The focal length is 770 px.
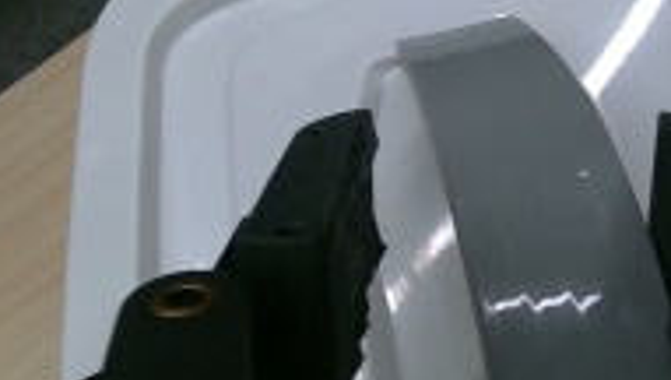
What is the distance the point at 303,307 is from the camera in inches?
3.18

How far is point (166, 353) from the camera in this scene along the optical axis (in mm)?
67

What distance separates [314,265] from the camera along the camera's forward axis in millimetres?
79

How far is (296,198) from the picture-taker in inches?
3.48
